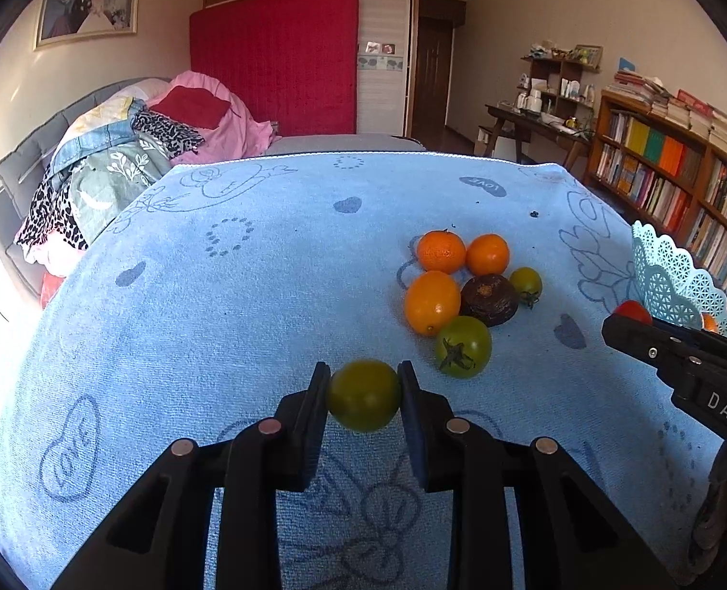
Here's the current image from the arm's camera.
Weighing the surface at column 533, row 414 against the surface at column 298, row 323 for camera distance, the nearer is the surface at column 533, row 414.
From the lens, the surface at column 211, row 128 is about 1.23 m away.
Between the surface at column 600, row 172 and the surface at column 442, row 69, the one lying at greater depth is the surface at column 442, row 69.
The distance between the lens and the surface at column 531, row 155 is 2.24 m.
The distance from the surface at column 442, row 69 to the surface at column 531, row 155 is 3.24 m.
The surface at column 432, row 128 lies at roughly 4.34 m from the camera.
